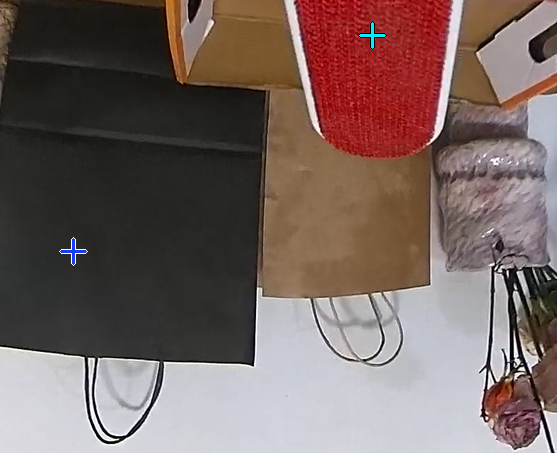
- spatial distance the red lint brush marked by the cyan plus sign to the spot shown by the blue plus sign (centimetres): 38.0
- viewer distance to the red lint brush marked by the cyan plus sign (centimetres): 13.4
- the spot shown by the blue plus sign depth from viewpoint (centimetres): 44.2
